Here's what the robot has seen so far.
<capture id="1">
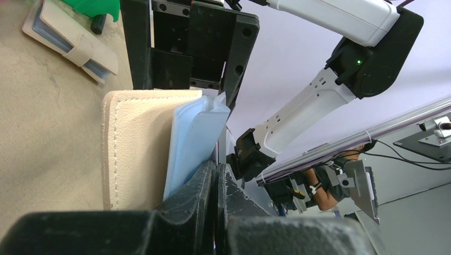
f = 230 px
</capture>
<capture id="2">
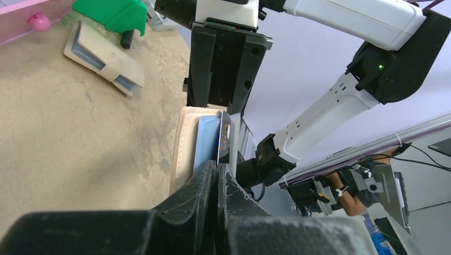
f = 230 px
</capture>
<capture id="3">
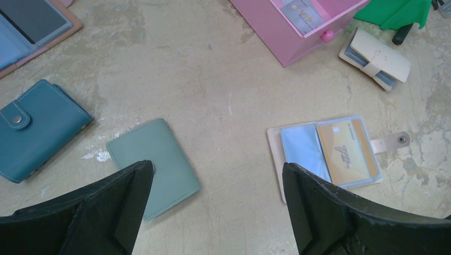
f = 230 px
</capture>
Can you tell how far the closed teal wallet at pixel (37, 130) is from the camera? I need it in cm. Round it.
26

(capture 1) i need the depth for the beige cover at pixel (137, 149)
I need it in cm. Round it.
10

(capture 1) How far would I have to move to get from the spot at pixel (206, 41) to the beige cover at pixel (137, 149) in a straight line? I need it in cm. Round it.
15

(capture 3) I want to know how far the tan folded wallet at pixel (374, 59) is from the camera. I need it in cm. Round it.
36

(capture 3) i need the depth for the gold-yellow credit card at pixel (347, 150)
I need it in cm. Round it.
32

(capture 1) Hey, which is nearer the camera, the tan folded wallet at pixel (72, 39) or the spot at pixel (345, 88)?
tan folded wallet at pixel (72, 39)

